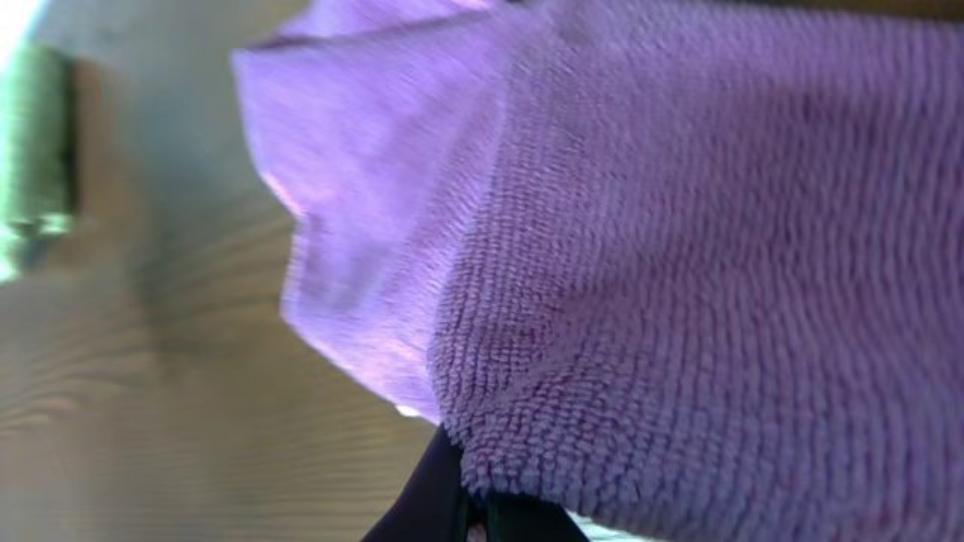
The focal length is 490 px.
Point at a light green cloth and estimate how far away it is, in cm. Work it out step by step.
Location: (35, 104)
Edge pixels: (36, 47), (36, 240)
Apparent span = 240 − 47 = 193 px
Actual span ≈ 14.2 cm
Distance from the camera = focal length × actual span ÷ apparent span = 490 × 14.2 ÷ 193 = 36.1 cm
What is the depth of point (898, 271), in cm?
9.7
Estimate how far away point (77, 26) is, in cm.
36.7
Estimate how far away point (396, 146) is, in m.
0.176
